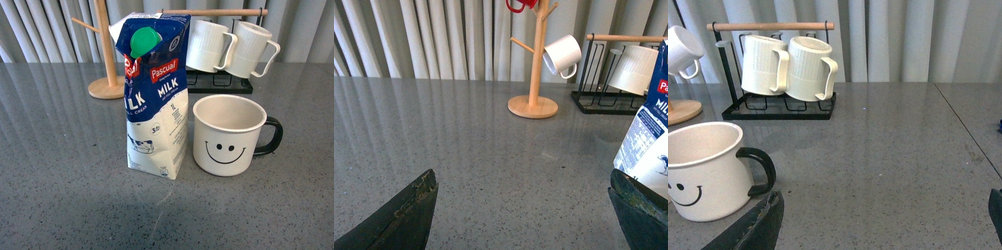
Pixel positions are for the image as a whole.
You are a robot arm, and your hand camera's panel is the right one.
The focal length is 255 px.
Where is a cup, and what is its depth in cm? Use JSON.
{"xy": [701, 171], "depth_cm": 25.2}
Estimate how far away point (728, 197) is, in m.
0.284
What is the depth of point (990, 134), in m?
0.464
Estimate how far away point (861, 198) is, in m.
0.324
